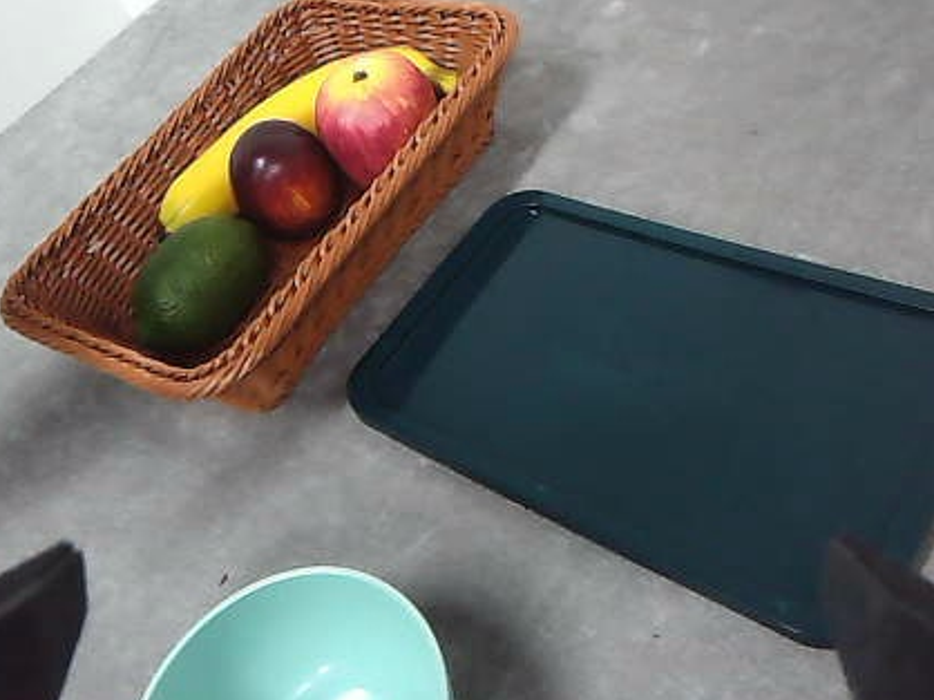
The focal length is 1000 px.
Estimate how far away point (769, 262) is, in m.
0.466
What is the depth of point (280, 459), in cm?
49.4
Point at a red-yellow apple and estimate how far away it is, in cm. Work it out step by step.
Pixel: (372, 110)
Opposite edges: (329, 150), (415, 65)
Size in pixels = sqrt((415 - 329)**2 + (150 - 65)**2) = 121 px
Actual size ~ 6.6 cm
Distance from the camera = focal length * actual size / size in pixels = 1000 * 6.6 / 121 = 54.5 cm
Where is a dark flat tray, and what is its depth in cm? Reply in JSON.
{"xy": [682, 403], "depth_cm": 43.6}
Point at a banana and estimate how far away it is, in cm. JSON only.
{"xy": [202, 184], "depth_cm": 57.8}
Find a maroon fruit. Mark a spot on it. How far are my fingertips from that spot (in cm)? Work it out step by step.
Where the fingertips would meet: pixel (461, 572), depth ~ 12.3 cm
Maroon fruit: pixel (284, 173), depth ~ 54.3 cm
Forward = object depth - fingertip depth = 54.3 - 12.3 = 42.0 cm
Right of the fingertips ~ -9.2 cm
Down from the fingertips ~ -11.4 cm
Distance = sqrt(forward**2 + right**2 + down**2) = sqrt(42.0**2 + (-9.2)**2 + (-11.4)**2) = 44.5 cm
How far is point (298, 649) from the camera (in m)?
0.389
